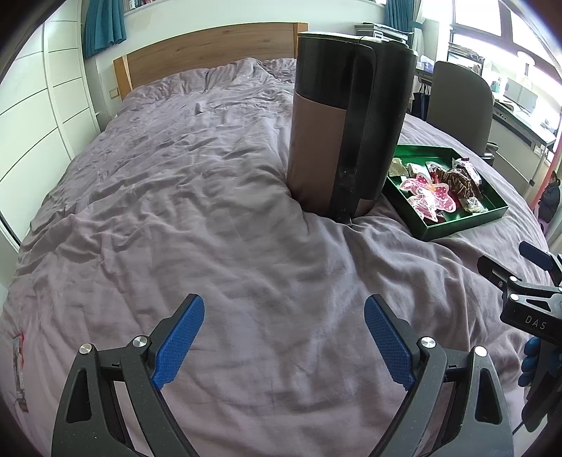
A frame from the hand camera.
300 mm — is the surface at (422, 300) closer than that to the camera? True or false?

true

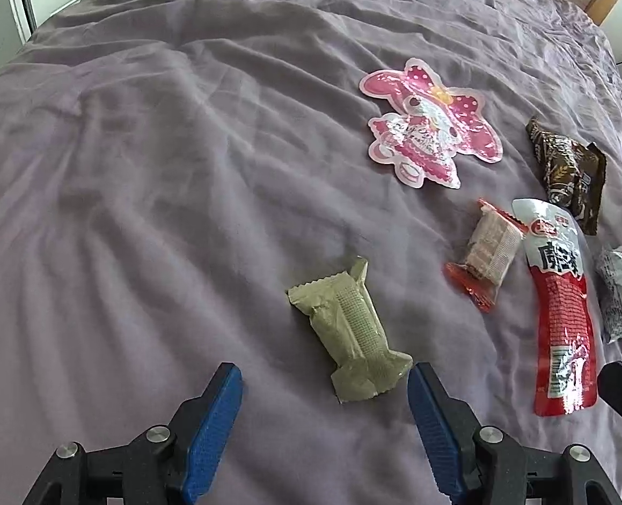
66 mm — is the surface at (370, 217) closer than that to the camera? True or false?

false

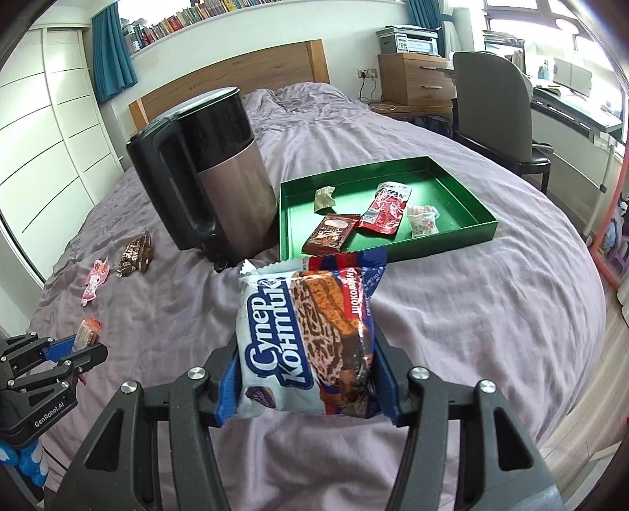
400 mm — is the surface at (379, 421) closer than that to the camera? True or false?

true

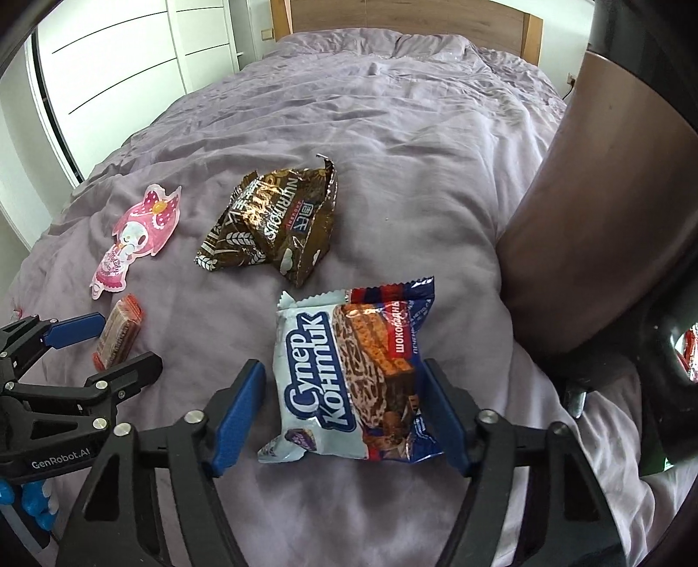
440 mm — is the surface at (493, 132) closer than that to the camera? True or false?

true

